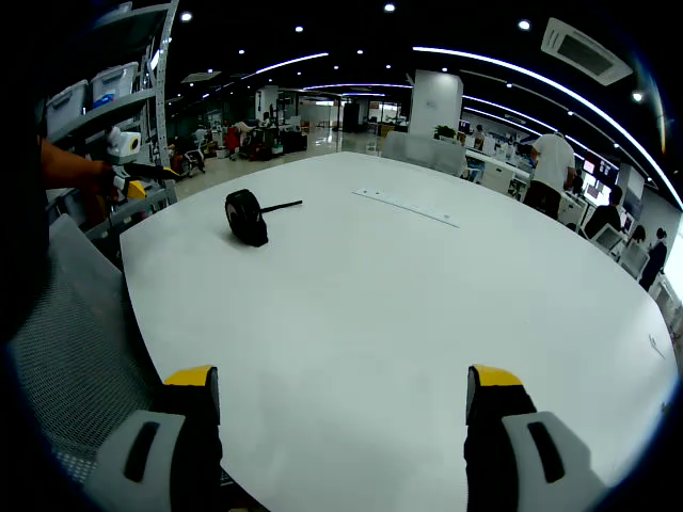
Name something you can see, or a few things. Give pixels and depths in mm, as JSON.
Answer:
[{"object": "tape measure", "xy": [245, 218], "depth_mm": 353}]

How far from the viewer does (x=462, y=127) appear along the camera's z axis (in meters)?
4.791

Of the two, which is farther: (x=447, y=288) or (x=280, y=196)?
(x=280, y=196)

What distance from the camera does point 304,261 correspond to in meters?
0.346

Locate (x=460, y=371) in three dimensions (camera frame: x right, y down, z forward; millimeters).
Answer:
(129, 120, 204)

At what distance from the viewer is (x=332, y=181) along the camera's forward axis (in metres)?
0.689

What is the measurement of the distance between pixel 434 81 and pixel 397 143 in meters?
5.056

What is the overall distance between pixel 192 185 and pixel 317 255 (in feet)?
12.408

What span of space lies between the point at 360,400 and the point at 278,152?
472.8 centimetres

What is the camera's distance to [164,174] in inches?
12.10

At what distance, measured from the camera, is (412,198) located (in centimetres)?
60.5

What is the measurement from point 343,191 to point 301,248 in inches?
11.94

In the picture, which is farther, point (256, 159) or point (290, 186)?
point (256, 159)

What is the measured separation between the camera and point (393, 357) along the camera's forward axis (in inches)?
8.74

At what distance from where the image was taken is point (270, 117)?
14.681 ft

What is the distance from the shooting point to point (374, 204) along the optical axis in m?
0.550

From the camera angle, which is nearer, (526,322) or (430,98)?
(526,322)

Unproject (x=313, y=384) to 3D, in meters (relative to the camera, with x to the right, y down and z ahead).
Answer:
(-0.029, 0.117, 0.194)
